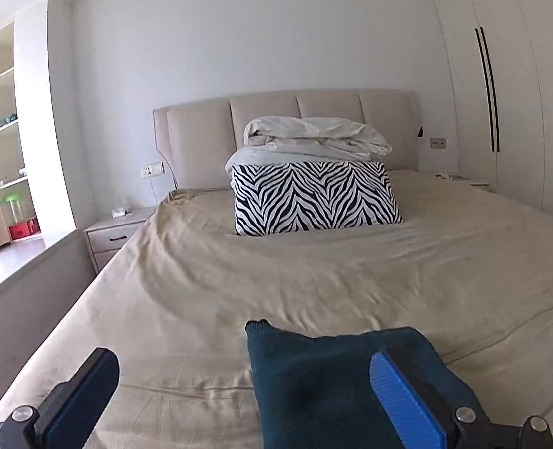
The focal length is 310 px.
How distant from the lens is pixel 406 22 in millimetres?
1957

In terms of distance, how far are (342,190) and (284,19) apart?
1630 mm

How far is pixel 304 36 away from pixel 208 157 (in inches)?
45.87

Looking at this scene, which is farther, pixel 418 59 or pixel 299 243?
pixel 418 59

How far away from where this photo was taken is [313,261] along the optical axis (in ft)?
2.472

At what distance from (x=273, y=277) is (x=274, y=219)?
1.210ft

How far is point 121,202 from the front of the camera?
2.133 m

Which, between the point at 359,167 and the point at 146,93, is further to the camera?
the point at 146,93

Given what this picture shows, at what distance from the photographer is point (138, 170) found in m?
2.076

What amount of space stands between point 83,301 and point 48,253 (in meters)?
1.052

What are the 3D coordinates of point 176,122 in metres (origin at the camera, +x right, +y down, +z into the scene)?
(-0.653, -0.701, 1.892)

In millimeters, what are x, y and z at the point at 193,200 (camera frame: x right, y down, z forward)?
(-482, -146, 1728)

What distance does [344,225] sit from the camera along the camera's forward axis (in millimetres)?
1044

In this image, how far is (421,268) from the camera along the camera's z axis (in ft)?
2.170

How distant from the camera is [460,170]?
2.349m

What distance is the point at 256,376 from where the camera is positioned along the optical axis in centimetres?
34.3

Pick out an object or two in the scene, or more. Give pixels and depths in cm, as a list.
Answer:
- bedside table [117,234]: 177.0 cm
- bundled white duvet [318,134]: 119.7 cm
- zebra-striped pillow [315,196]: 105.3 cm
- beige bed [293,283]: 65.8 cm
- dark teal knitted garment [323,422]: 26.4 cm

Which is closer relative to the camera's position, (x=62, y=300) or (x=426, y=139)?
(x=62, y=300)
